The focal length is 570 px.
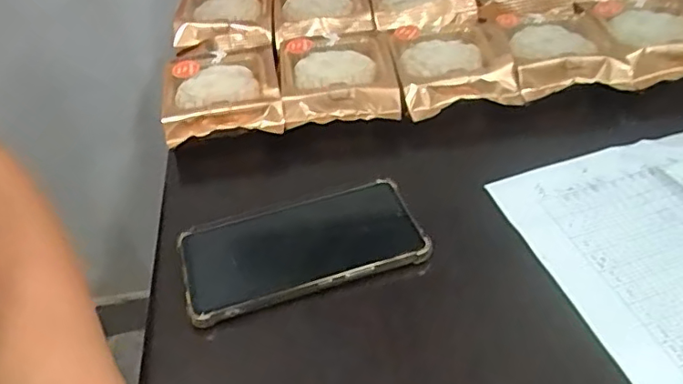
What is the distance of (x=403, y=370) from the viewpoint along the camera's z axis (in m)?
0.323

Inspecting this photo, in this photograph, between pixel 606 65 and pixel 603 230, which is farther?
pixel 606 65

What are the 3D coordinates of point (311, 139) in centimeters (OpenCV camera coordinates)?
(-2.5, -4.4, 47.3)

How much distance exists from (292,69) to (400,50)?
100 mm

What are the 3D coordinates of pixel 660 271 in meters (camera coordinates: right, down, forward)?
(0.203, 0.051, 0.364)

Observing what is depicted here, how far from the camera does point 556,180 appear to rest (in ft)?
1.393

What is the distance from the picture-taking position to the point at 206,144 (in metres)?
0.471

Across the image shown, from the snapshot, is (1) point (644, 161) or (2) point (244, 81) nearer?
(1) point (644, 161)

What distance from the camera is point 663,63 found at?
0.487 metres

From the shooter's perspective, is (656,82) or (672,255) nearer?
(672,255)

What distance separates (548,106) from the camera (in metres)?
0.479

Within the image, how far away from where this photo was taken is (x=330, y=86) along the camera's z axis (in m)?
0.476

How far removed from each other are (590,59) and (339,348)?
12.78 inches

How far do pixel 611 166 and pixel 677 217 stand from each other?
59 mm

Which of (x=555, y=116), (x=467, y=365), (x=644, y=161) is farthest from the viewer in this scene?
(x=555, y=116)

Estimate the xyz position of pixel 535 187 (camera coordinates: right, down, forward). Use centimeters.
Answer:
(14.4, -0.3, 42.2)

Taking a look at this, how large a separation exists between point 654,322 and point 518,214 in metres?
0.109

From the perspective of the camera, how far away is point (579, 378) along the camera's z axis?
0.313m

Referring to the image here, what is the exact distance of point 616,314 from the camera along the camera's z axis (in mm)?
341

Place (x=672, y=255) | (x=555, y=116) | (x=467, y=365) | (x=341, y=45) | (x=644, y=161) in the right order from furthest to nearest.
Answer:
1. (x=341, y=45)
2. (x=555, y=116)
3. (x=644, y=161)
4. (x=672, y=255)
5. (x=467, y=365)

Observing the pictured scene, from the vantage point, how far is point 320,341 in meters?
0.340

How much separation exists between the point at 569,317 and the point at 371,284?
123 mm

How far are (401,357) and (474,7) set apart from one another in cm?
35.4
